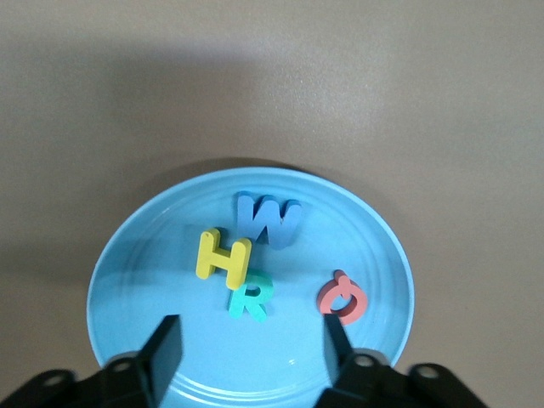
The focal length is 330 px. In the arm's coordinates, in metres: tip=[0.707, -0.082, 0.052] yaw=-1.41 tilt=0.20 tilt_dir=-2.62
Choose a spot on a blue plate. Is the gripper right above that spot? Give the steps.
Blue plate: pixel (128, 256)
Where the gripper would land: (250, 282)
Error right in the picture ≈ -0.069 m
Error up in the picture ≈ 0.022 m
Picture right, in the arm's axes = (cos(yaw), sin(yaw)) = (cos(-1.41), sin(-1.41)) = (0.160, -0.987)
Picture up, in the arm's axes = (-sin(yaw), cos(yaw)) = (0.987, 0.160)
Move = error right × picture right + error up × picture up = -0.069 × (0.160, -0.987) + 0.022 × (0.987, 0.160) = (0.011, 0.072) m
Target = tip + move = (0.707, -0.082) + (0.011, 0.072) = (0.718, -0.010) m
Distance to move = √(0.011² + 0.072²) = 0.073 m
Lined up (within 0.02 m)? 0.073 ≥ 0.02, so no
